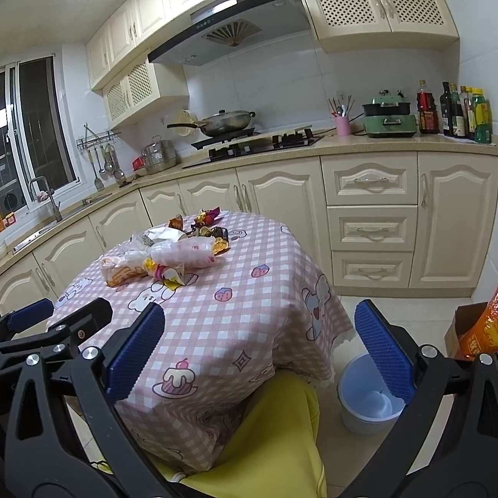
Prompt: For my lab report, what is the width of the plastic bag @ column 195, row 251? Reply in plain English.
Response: Close to 44 millimetres.

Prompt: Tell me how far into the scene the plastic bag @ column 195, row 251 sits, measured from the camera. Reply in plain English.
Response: Roughly 366 millimetres from the viewpoint.

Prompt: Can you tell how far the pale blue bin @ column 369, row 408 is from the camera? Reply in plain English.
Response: The depth is 598 millimetres.

